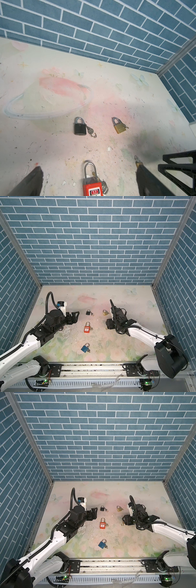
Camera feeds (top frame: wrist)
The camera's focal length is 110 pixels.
Query: In gripper coordinates, how is the red padlock at <92, 186> offset from the fingertips? Use millimetres.
Result: Right 10 mm, down 165 mm, forward 81 mm.
